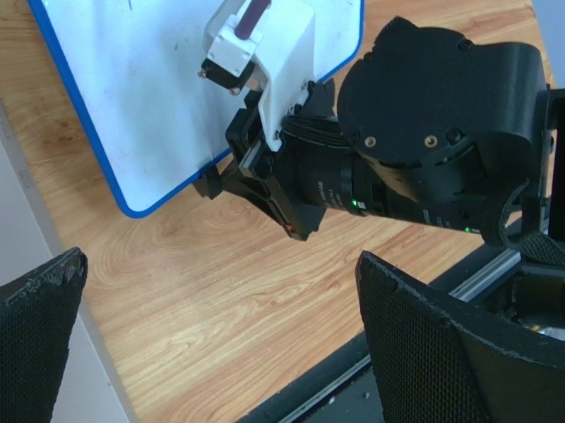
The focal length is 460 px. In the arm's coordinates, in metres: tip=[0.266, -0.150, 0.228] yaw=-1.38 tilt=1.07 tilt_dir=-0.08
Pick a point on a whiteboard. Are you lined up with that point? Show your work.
Whiteboard: pixel (138, 40)
Spot straight below the gripper: (93, 260)
Error right in the image ≈ 0.003 m
Error up in the image ≈ 0.131 m
Image right, in the arm's axes = (cos(yaw), sin(yaw)) = (cos(-1.38), sin(-1.38)) = (0.190, -0.982)
Image up, in the arm's axes = (-sin(yaw), cos(yaw)) = (0.982, 0.190)
Move = error right · image right + error up · image up = 0.003 · (0.190, -0.982) + 0.131 · (0.982, 0.190) = (0.129, 0.022) m
Target = tip + move = (0.266, -0.150) + (0.129, 0.022) = (0.395, -0.128) m
Distance to move = √(0.129² + 0.022²) = 0.131 m
Lined up (within 0.02 m)? 0.131 ≥ 0.02, so no
